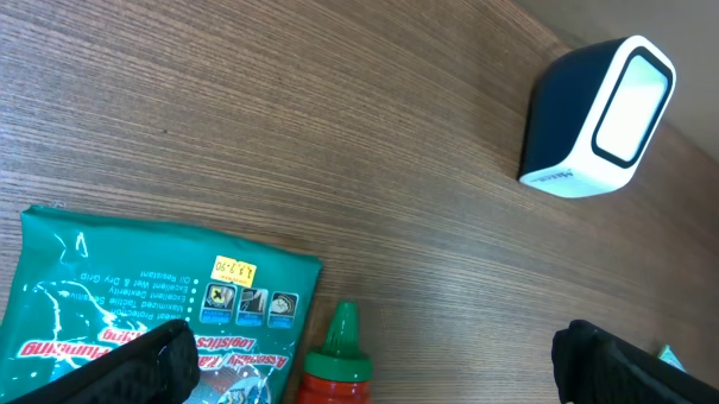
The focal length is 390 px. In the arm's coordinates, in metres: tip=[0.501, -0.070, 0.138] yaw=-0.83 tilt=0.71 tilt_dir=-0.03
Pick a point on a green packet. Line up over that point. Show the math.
Green packet: pixel (117, 275)
Where the gripper would land: (253, 270)
Error right in the picture ~ -0.062 m
Error up in the picture ~ 0.002 m
Picture right, in the arm's axes = (cos(yaw), sin(yaw)) = (cos(-0.83), sin(-0.83)) = (0.675, -0.738)
Picture up, in the arm's axes = (-sin(yaw), cos(yaw)) = (0.738, 0.675)
Move = error right * picture right + error up * picture up = -0.062 * (0.675, -0.738) + 0.002 * (0.738, 0.675) = (-0.040, 0.047) m
New position = tip + move = (0.501, -0.070) + (-0.040, 0.047) = (0.461, -0.023) m
Length of the move = sqrt((-0.040)**2 + 0.047**2) = 0.062 m
Lined up before the move (within 0.02 m)? 0.062 >= 0.02, so no
